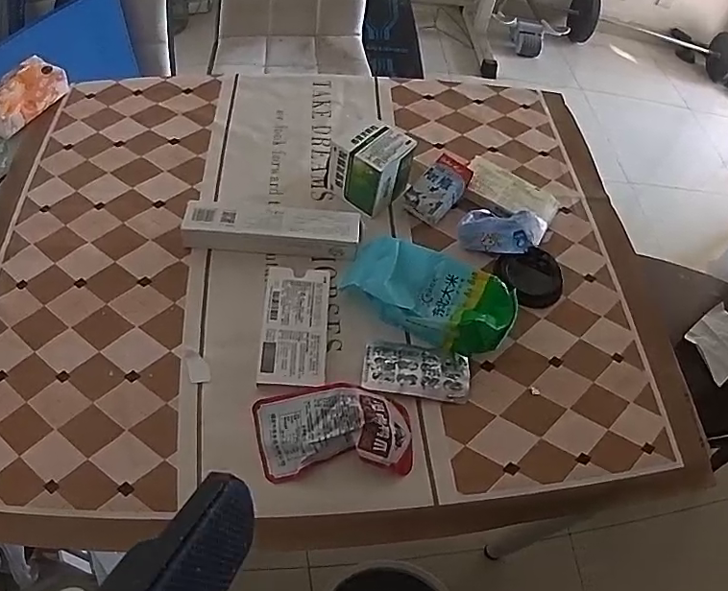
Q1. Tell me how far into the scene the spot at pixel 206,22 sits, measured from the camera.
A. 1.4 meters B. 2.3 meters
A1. B.

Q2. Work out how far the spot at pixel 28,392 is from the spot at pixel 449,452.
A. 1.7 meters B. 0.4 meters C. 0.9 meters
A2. B.

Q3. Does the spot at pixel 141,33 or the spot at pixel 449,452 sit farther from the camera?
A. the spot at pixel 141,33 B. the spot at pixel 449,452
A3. A.

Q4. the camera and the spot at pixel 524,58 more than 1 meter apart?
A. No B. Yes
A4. B.

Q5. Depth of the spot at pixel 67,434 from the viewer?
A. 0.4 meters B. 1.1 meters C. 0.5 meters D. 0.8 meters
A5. C.

